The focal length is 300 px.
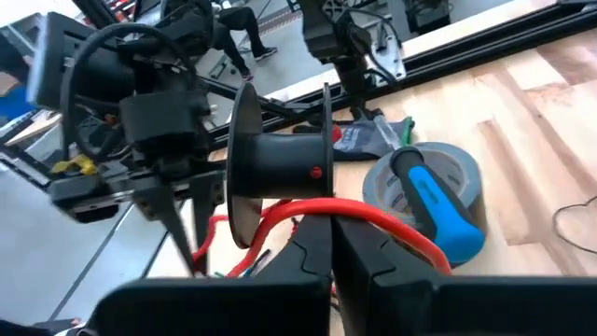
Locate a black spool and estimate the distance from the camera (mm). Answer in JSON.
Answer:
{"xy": [279, 167], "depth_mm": 118}

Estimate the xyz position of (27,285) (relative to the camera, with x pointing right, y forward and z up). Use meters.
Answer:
(-2.066, 2.298, -0.917)

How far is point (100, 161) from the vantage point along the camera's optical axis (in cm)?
23.7

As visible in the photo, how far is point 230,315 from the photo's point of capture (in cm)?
3.5

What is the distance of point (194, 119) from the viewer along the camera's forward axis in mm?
232

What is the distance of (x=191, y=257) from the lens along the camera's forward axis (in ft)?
0.774

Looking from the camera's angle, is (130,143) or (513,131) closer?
(130,143)

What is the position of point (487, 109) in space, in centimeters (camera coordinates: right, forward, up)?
(25.7, 40.5, 7.6)

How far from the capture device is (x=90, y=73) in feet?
0.782

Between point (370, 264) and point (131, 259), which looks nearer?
point (370, 264)

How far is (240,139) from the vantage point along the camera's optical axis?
11.7 cm

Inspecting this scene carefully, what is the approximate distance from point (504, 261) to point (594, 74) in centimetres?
28.4

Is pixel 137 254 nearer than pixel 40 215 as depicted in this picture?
Yes

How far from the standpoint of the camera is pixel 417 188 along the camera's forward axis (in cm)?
23.5

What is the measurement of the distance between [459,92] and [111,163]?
0.464 meters

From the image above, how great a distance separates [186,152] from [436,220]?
200 mm

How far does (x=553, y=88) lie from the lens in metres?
0.379

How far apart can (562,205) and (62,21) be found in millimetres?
462
